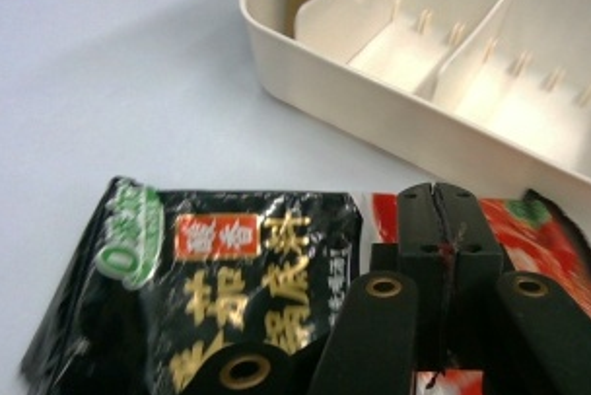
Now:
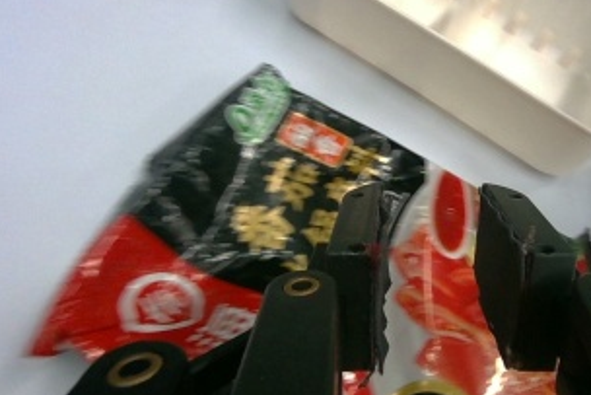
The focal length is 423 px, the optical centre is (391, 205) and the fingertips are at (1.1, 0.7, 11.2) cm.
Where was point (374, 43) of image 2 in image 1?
[355, 117]
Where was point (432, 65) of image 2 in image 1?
[424, 134]
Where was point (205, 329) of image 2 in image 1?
out of view
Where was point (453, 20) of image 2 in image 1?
[443, 80]
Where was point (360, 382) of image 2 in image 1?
out of view
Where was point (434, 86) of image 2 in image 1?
[430, 157]
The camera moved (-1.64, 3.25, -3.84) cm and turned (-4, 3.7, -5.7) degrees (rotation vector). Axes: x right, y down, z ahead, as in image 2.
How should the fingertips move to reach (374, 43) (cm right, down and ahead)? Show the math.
In image 1: (355, 117)
Lens distortion: small
With the camera's turn undone = (355, 117) rotated by (4, -3.7, 5.7) degrees = (337, 80)
Parallax in x = 337 - 374 = -37 px
Pixels from centre = 337 - 391 = -54 px
Depth = (focal length * move right - pixels from centre * move ahead) / parallax = (423 * (-1.64) - (-54) * (-3.84)) / (-37) = (-693.72 - 207.36) / (-37) = -901.08 / (-37) = 24.4 cm
Right of the camera = (x - centre x) * depth / focal length = (374 - 391) * 24.4 / 423 = -1.0 cm
Down from the camera = (y - centre y) * depth / focal length = (43 - 205) * 24.4 / 423 = -9.3 cm
Offset = (right, down, depth) - fingertips = (-1.0, -9.3, 24.4) - (1.1, 0.7, 11.2) = (-2.1, -10.0, 13.2) cm
Is that point where the fingertips would close? no
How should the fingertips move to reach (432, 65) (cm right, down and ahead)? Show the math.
In image 1: (424, 134)
Lens distortion: small
With the camera's turn undone = (424, 134) rotated by (4, -3.7, 5.7) degrees = (405, 106)
Parallax in y = 106 - 65 = 41 px
Pixels from centre = 106 - 205 = -99 px
Depth = (focal length * move down - pixels from centre * move ahead) / parallax = (423 * 3.25 - (-99) * (-3.84)) / 41 = (1374.75 - 380.16) / 41 = 994.59 / 41 = 24.3 cm
Right of the camera = (x - centre x) * depth / focal length = (432 - 391) * 24.3 / 423 = 2.4 cm
Down from the camera = (y - centre y) * depth / focal length = (65 - 205) * 24.3 / 423 = -8.0 cm
Offset = (right, down, depth) - fingertips = (2.4, -8.0, 24.3) - (1.1, 0.7, 11.2) = (1.3, -8.7, 13.1) cm
Is that point where the fingertips would close? no
